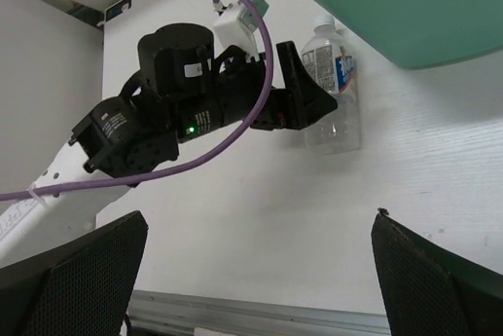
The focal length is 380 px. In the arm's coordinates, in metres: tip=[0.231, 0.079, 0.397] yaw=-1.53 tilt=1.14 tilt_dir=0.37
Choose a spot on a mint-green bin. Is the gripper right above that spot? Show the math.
Mint-green bin: pixel (432, 0)
Going straight down, the gripper lands at: (454, 229)
Error right in the picture ~ 0.027 m, after correcting for the viewing angle (in raw pixels, the point is left of the landing spot)
Error up in the picture ~ 0.197 m
Picture right, in the arm's axes = (cos(yaw), sin(yaw)) = (cos(-1.53), sin(-1.53)) = (0.041, -0.999)
Picture up, in the arm's axes = (-sin(yaw), cos(yaw)) = (0.999, 0.041)
Move = error right * picture right + error up * picture up = 0.027 * (0.041, -0.999) + 0.197 * (0.999, 0.041) = (0.198, -0.019) m
New position = tip + move = (0.231, 0.079) + (0.198, -0.019) = (0.429, 0.060) m
Distance to move = sqrt(0.198**2 + (-0.019)**2) = 0.199 m
Lined up (within 0.02 m)? 0.199 >= 0.02, so no
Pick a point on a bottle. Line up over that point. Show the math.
Bottle: pixel (328, 60)
Going straight down, the gripper lands at: (454, 229)
Error right in the picture ~ -0.133 m
Error up in the picture ~ 0.227 m
Picture right, in the arm's axes = (cos(yaw), sin(yaw)) = (cos(-1.53), sin(-1.53)) = (0.041, -0.999)
Picture up, in the arm's axes = (-sin(yaw), cos(yaw)) = (0.999, 0.041)
Move = error right * picture right + error up * picture up = -0.133 * (0.041, -0.999) + 0.227 * (0.999, 0.041) = (0.221, 0.142) m
New position = tip + move = (0.231, 0.079) + (0.221, 0.142) = (0.452, 0.221) m
Distance to move = sqrt(0.221**2 + 0.142**2) = 0.263 m
Already lined up (within 0.02 m)? 0.263 >= 0.02, so no
